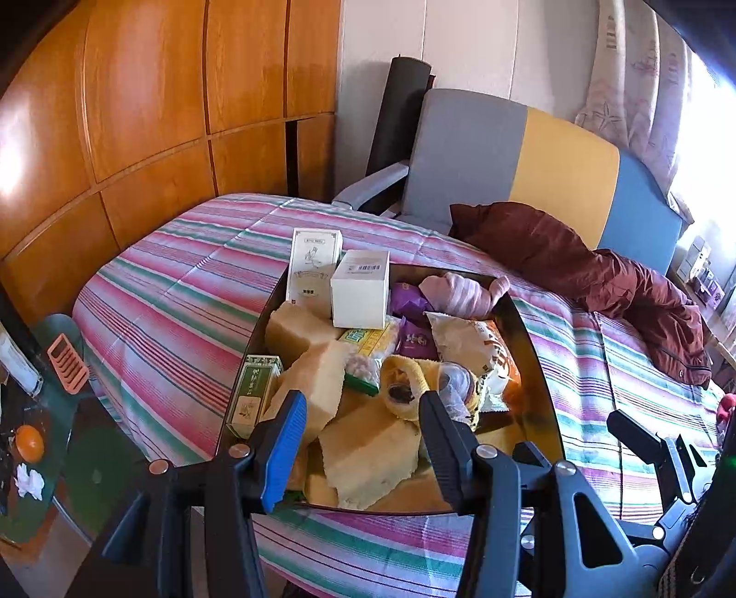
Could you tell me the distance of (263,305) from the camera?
0.34m

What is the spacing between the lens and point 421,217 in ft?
3.31

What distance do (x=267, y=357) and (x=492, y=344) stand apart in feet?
0.64

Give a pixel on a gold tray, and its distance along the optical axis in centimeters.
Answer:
(529,353), 25.4 centimeters

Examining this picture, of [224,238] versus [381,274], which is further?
[224,238]

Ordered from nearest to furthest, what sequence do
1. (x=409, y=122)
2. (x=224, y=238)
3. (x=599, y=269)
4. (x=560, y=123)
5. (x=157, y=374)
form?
1. (x=157, y=374)
2. (x=599, y=269)
3. (x=224, y=238)
4. (x=560, y=123)
5. (x=409, y=122)

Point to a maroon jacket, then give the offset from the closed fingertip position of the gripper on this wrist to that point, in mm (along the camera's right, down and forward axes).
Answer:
(598,285), offset (386, -87, 210)

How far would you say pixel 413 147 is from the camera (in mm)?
905

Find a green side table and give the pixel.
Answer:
(42, 414)

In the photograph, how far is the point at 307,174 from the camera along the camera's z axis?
1193mm

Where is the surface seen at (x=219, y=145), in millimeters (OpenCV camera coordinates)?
(-475, -575, 723)

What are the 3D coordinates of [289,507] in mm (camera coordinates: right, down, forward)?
(-55, 141, 171)

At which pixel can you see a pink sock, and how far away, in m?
[460, 295], 0.307 m

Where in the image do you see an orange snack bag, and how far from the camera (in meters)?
[479, 341], 0.237 meters

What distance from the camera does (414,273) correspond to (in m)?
0.34

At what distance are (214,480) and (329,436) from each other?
0.435 feet

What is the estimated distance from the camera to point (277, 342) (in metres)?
0.26

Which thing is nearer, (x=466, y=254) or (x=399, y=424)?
(x=399, y=424)

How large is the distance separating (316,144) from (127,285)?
112.1cm

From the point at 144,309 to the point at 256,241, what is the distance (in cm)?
22.0

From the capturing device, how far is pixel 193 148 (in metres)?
0.64

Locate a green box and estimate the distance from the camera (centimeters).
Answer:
(254, 391), 20.1 centimeters

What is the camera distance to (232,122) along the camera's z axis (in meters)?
0.72
